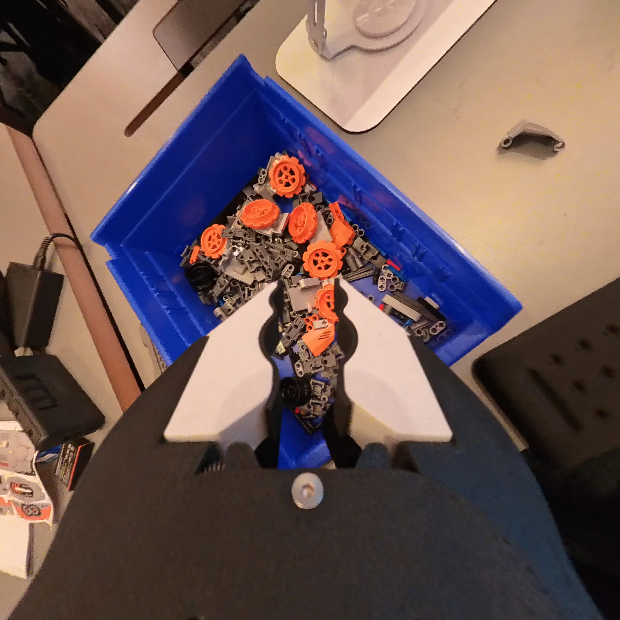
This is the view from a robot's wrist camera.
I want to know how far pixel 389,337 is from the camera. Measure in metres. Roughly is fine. Roughly 0.09 m.
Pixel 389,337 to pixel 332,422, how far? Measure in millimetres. approx 176 mm
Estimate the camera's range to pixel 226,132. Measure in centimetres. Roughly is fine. The camera is 25 cm from pixel 226,132.
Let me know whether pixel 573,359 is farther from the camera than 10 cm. Yes.
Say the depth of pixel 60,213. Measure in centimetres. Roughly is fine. It's about 40 cm away.
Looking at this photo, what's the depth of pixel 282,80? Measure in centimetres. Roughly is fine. Roughly 32 cm from the viewpoint.
